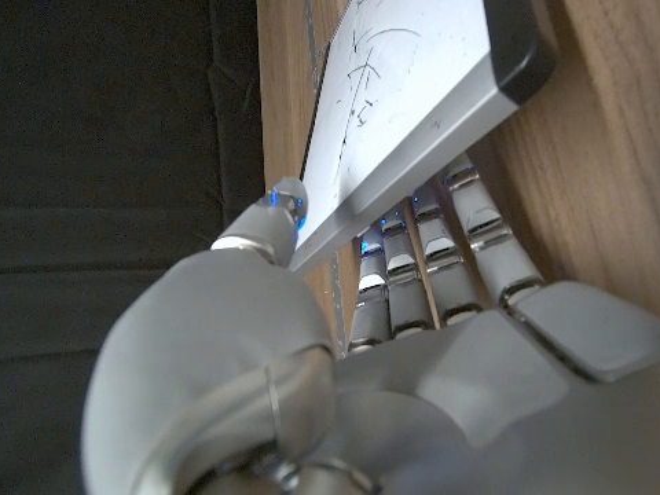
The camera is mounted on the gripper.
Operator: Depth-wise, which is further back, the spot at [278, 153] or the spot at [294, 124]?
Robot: spot at [278, 153]
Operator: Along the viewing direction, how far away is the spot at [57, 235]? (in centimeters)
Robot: 48.2
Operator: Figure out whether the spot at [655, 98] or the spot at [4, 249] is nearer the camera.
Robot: spot at [655, 98]
